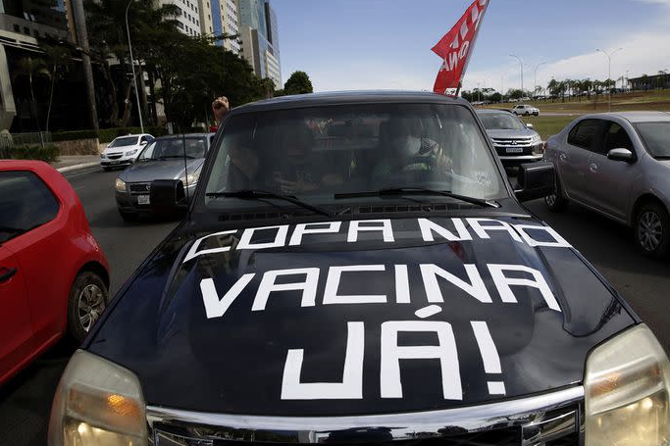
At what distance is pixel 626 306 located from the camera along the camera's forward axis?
1856 millimetres

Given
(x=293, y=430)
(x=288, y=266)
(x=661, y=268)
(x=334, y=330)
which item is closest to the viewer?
(x=293, y=430)

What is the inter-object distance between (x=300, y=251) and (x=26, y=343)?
7.86 feet

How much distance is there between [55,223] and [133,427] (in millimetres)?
3203

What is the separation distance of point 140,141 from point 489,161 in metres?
24.1

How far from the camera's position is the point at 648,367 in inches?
63.0

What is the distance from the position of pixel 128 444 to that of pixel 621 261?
6.30 meters

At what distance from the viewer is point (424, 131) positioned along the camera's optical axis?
9.32ft

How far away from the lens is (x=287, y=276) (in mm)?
1979

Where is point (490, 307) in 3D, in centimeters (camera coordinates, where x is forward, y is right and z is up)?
(175, 49, -27)

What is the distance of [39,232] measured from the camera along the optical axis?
4.00 meters

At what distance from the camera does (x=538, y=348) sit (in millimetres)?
1582

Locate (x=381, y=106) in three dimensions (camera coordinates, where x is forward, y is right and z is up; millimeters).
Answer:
(2922, 243, 613)

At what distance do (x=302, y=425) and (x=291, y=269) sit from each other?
0.74 metres

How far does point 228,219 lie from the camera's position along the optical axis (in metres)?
2.58

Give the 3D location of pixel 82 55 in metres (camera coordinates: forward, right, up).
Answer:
(37.36, -16.63, 11.07)

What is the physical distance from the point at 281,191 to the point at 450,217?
2.67 feet

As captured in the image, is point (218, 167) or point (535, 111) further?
point (535, 111)

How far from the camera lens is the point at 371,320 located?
1.69 m

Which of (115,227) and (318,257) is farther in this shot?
(115,227)

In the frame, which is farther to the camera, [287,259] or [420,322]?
[287,259]

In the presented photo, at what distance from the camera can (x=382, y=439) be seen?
1361mm

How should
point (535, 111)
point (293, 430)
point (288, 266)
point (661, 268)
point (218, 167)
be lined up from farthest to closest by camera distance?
point (535, 111)
point (661, 268)
point (218, 167)
point (288, 266)
point (293, 430)
